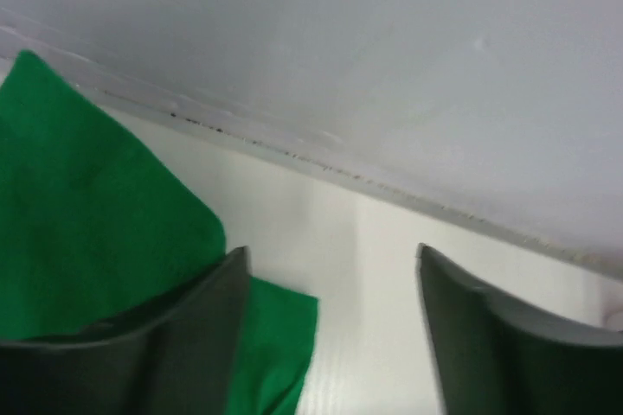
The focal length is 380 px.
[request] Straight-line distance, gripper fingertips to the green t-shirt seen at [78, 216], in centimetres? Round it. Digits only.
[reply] 9
